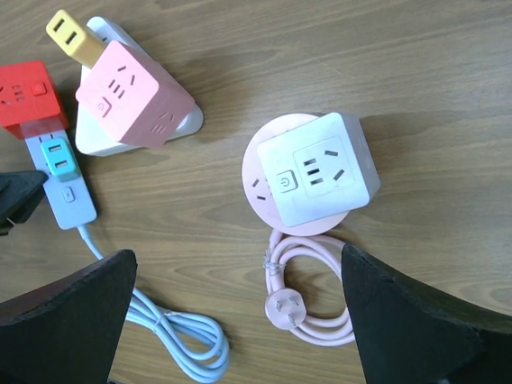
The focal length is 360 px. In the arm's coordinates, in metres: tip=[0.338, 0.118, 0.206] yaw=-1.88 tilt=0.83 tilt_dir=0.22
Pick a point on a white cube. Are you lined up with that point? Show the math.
White cube: pixel (317, 169)
Spot straight below the gripper: (309, 215)
Gap right in the image ≈ 0.005 m
Gap up in the image ≈ 0.030 m
Image right, in the arm's axes = (cos(yaw), sin(yaw)) = (cos(-1.88), sin(-1.88)) = (-0.304, -0.953)
Image up, in the arm's axes = (-sin(yaw), cos(yaw)) = (0.953, -0.304)
Move = gap right * image right + gap up * image up = 0.005 * (-0.304, -0.953) + 0.030 * (0.953, -0.304) = (0.027, -0.014) m
Target = tip + move = (0.338, 0.118) + (0.027, -0.014) = (0.365, 0.104) m
Distance to move = sqrt(0.027^2 + (-0.014)^2) = 0.030 m
Lined up (within 0.02 m)? 0.030 >= 0.02, so no
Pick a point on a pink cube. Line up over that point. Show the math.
Pink cube: pixel (131, 98)
Spot straight below the gripper: (309, 215)
Gap right in the image ≈ -0.139 m
Gap up in the image ≈ 0.080 m
Image right, in the arm's axes = (cos(yaw), sin(yaw)) = (cos(-1.88), sin(-1.88)) = (-0.304, -0.953)
Image up, in the arm's axes = (-sin(yaw), cos(yaw)) = (0.953, -0.304)
Move = gap right * image right + gap up * image up = -0.139 * (-0.304, -0.953) + 0.080 * (0.953, -0.304) = (0.118, 0.108) m
Target = tip + move = (0.338, 0.118) + (0.118, 0.108) = (0.456, 0.226) m
Distance to move = sqrt(0.118^2 + 0.108^2) = 0.160 m
Lined up to begin with (within 0.02 m)? 0.160 >= 0.02, so no
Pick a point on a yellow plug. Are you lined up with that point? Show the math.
Yellow plug: pixel (73, 33)
Spot straight below the gripper: (309, 215)
Gap right in the image ≈ -0.211 m
Gap up in the image ≈ 0.139 m
Image right, in the arm's axes = (cos(yaw), sin(yaw)) = (cos(-1.88), sin(-1.88)) = (-0.304, -0.953)
Image up, in the arm's axes = (-sin(yaw), cos(yaw)) = (0.953, -0.304)
Move = gap right * image right + gap up * image up = -0.211 * (-0.304, -0.953) + 0.139 * (0.953, -0.304) = (0.197, 0.159) m
Target = tip + move = (0.338, 0.118) + (0.197, 0.159) = (0.535, 0.277) m
Distance to move = sqrt(0.197^2 + 0.159^2) = 0.253 m
Lined up (within 0.02 m)? 0.253 >= 0.02, so no
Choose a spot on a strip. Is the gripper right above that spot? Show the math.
Strip: pixel (73, 203)
Spot straight below the gripper: (309, 215)
Gap right in the image ≈ -0.313 m
Gap up in the image ≈ -0.022 m (as if seen from straight overhead; perspective puts the point's pixel above the landing spot)
Image right, in the arm's axes = (cos(yaw), sin(yaw)) = (cos(-1.88), sin(-1.88)) = (-0.304, -0.953)
Image up, in the arm's axes = (-sin(yaw), cos(yaw)) = (0.953, -0.304)
Move = gap right * image right + gap up * image up = -0.313 * (-0.304, -0.953) + (-0.022) * (0.953, -0.304) = (0.074, 0.305) m
Target = tip + move = (0.338, 0.118) + (0.074, 0.305) = (0.412, 0.423) m
Distance to move = sqrt(0.074^2 + 0.305^2) = 0.314 m
Lined up (within 0.02 m)? 0.314 >= 0.02, so no
